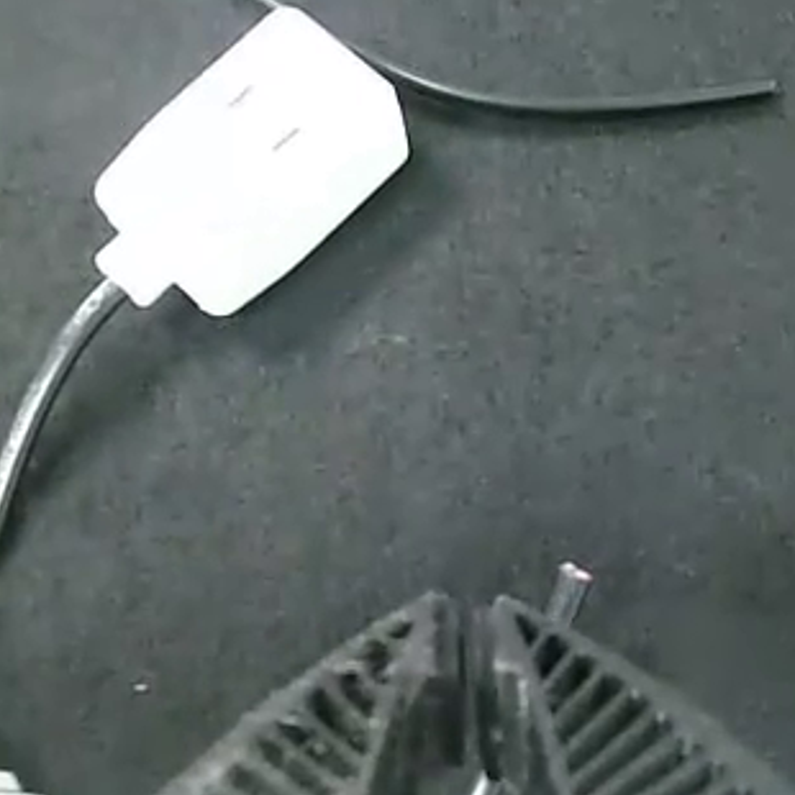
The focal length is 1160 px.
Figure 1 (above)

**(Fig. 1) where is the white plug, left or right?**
Left.

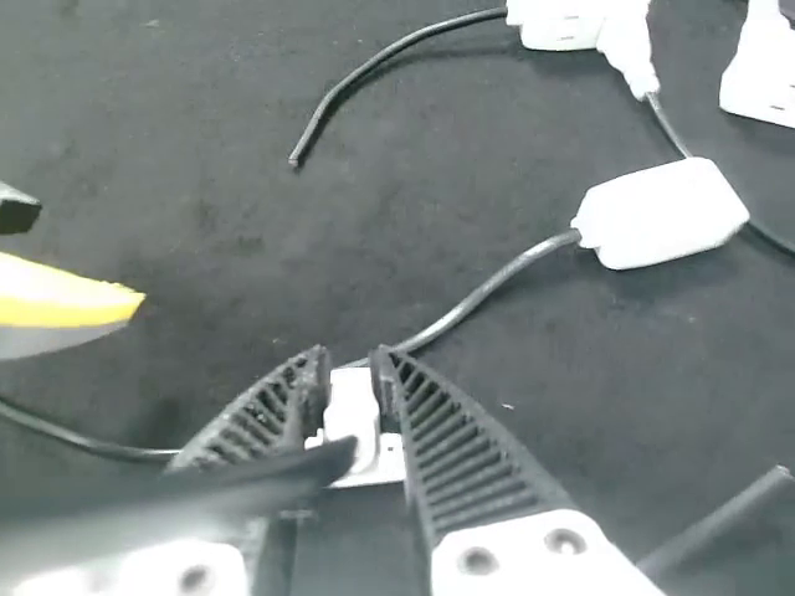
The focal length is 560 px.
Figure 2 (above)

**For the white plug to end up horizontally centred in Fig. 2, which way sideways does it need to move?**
Left.

